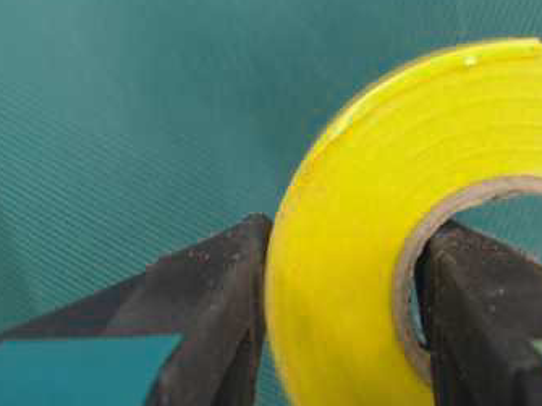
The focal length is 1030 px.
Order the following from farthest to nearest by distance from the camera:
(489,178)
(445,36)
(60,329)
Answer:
(445,36)
(489,178)
(60,329)

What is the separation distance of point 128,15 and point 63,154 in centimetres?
3.4

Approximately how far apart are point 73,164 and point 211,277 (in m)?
0.109

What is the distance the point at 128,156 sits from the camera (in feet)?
0.751

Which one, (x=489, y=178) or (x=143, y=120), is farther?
(x=143, y=120)

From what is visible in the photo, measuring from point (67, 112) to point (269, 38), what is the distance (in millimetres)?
48

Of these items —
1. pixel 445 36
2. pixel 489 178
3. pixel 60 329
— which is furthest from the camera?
pixel 445 36

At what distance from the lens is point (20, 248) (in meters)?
0.235

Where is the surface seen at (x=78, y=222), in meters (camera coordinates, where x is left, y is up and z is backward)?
(0.043, -0.004, -0.232)

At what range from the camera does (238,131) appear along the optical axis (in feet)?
0.737

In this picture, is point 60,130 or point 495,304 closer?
point 495,304

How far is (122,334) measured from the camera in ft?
0.347

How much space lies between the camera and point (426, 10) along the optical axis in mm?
216

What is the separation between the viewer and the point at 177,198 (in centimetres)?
22.8

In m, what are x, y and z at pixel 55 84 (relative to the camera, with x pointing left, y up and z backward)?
(0.048, 0.026, -0.230)

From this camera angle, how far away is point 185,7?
225 mm

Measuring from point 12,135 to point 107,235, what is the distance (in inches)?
1.23

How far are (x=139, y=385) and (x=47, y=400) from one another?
1.0 cm

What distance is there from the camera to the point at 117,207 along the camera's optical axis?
23.0cm

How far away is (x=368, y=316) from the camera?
0.444ft

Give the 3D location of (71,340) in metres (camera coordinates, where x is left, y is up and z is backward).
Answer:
(0.019, -0.013, -0.098)
